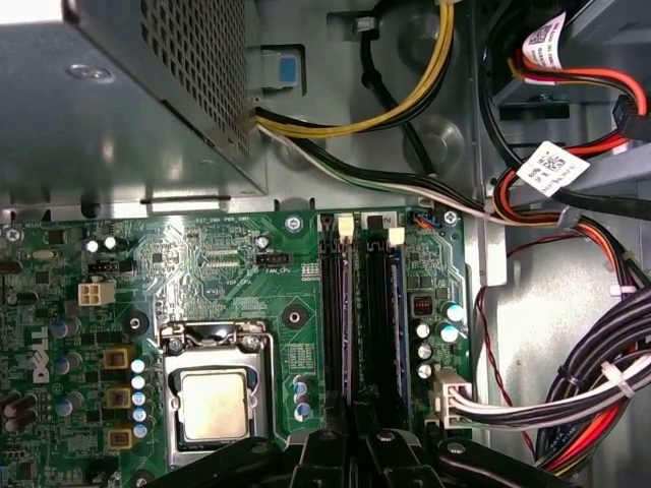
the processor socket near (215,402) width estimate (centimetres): 3.1
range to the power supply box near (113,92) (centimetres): 6.8
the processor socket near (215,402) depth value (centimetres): 18.3
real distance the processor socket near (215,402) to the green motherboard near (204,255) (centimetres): 6.7
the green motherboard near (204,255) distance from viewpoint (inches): 7.5
